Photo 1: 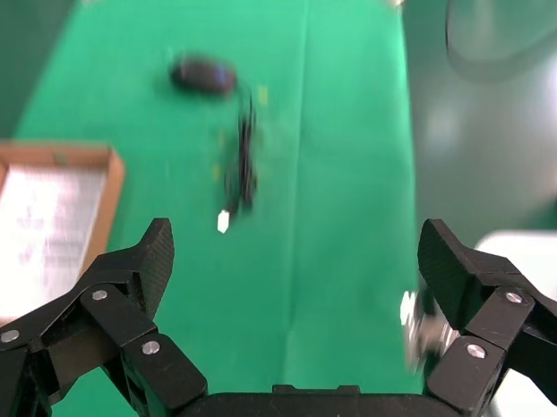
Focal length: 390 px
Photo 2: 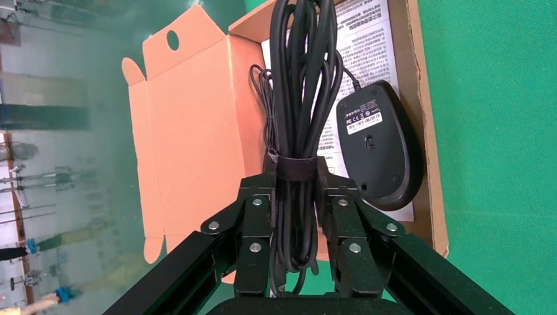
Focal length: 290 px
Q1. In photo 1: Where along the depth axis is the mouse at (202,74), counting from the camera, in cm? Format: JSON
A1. {"result_cm": 51.3}

